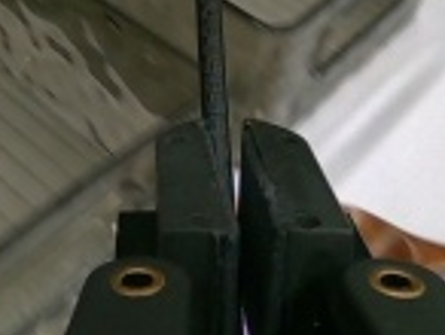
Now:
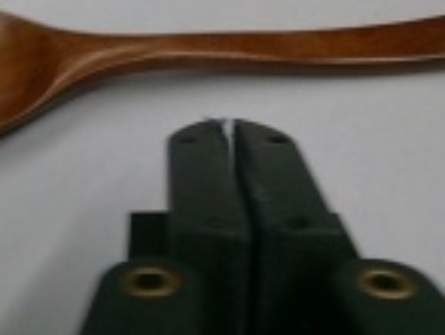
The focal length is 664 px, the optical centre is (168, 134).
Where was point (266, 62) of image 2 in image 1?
out of view
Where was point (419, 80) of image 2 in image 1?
out of view
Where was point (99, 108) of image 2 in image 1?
hidden
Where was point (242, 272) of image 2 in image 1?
on the gripper
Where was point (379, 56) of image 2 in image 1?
out of view
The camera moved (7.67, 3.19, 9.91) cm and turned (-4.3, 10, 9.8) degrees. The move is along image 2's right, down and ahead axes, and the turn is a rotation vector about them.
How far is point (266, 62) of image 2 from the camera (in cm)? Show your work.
In image 1: out of view, so can't triangulate
Estimated depth ≈ 16.9 cm
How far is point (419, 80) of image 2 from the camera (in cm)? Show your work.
In image 1: out of view, so can't triangulate
Estimated depth ≈ 17.9 cm
